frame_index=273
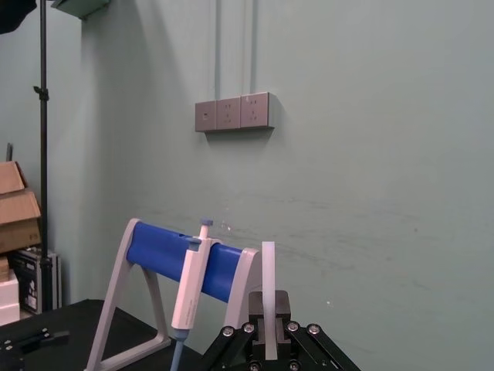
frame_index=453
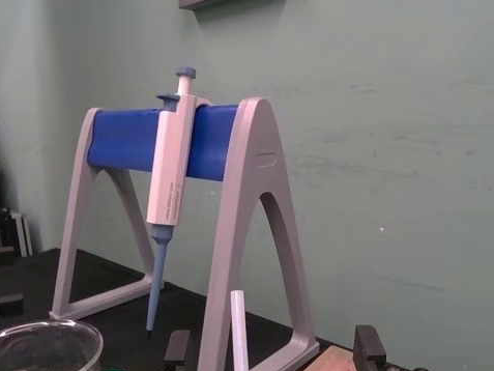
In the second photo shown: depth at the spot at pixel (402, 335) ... 27.3 in
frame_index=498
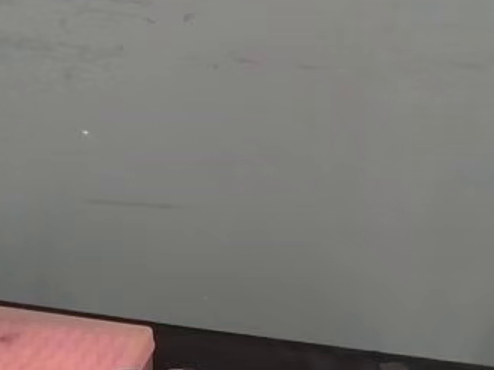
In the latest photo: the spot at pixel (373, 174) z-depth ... 25.5 in
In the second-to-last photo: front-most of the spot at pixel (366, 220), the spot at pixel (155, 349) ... The spot at pixel (155, 349)
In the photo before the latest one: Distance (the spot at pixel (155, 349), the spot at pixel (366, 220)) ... 16.4 in
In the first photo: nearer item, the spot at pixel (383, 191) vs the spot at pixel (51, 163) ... The spot at pixel (383, 191)
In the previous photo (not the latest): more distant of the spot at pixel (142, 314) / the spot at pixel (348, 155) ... The spot at pixel (348, 155)
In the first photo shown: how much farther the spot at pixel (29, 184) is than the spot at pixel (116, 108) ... 23.0 in
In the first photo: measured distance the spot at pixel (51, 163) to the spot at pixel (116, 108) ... 25.8 in
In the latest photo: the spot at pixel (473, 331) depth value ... 27.2 in
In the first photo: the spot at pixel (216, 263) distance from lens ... 16.2 in
